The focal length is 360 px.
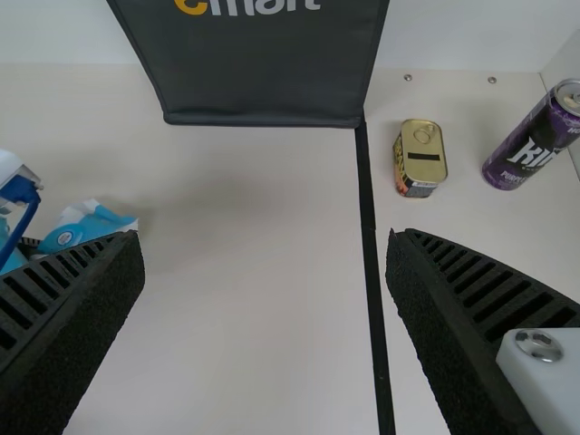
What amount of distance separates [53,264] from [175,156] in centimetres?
45.5

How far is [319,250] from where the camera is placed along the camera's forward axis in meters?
0.461

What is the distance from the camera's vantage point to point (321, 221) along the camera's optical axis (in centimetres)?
47.8

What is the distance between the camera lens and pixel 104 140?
1.737 ft

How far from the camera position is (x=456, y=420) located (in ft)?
0.231

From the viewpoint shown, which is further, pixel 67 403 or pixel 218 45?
pixel 218 45

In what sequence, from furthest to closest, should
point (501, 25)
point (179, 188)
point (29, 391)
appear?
point (501, 25) → point (179, 188) → point (29, 391)

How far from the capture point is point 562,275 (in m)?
0.454

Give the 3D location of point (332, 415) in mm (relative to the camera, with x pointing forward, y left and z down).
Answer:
(382, -45, 214)

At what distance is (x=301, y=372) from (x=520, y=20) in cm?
58.9

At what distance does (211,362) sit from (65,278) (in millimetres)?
352

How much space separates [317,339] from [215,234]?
0.608 feet

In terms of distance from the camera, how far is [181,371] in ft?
1.305

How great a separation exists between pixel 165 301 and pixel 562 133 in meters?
0.491

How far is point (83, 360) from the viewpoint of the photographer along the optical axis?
80mm

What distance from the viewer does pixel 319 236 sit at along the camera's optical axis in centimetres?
46.9

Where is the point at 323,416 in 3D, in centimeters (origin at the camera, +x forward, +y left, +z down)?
(38.1, -3.6, 21.5)

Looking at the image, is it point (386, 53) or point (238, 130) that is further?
point (386, 53)

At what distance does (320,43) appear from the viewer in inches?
16.41

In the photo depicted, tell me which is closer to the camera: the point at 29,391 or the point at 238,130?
the point at 29,391

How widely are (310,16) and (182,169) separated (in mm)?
262

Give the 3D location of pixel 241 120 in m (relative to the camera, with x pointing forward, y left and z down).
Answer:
(0.532, 0.074, -0.144)

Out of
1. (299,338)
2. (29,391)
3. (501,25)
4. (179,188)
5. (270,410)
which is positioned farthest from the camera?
(501,25)
